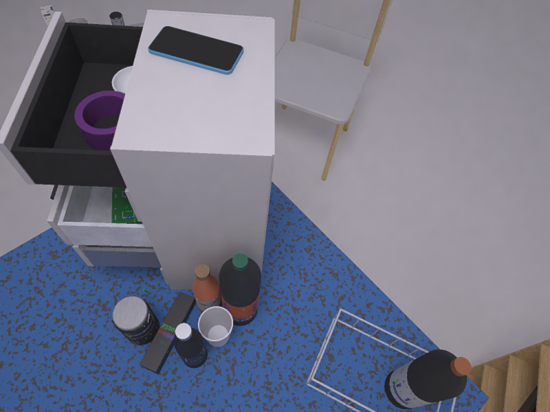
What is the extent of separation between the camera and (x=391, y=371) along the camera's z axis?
0.99 m

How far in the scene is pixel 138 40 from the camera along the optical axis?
767 millimetres

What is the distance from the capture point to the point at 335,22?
1.83 metres

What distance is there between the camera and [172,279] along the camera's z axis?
3.285 ft

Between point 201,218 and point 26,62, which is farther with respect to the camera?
point 26,62

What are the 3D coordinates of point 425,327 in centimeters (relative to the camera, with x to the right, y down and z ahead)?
(65.3, 52.7, 176.6)

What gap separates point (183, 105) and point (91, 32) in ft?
0.96

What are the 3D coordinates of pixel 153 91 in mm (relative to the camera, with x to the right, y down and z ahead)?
(-188, -178, 631)

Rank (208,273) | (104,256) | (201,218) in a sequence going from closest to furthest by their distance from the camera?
(201,218) → (208,273) → (104,256)

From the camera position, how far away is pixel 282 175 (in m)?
2.13

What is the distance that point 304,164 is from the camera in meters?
2.18

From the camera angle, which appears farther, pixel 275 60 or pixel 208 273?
pixel 275 60

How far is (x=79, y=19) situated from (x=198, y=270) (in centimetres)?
150.2

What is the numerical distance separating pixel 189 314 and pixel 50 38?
0.67m

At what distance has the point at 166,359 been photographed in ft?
3.18

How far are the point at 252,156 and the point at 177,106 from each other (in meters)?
0.15

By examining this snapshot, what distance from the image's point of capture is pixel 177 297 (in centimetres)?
101.2
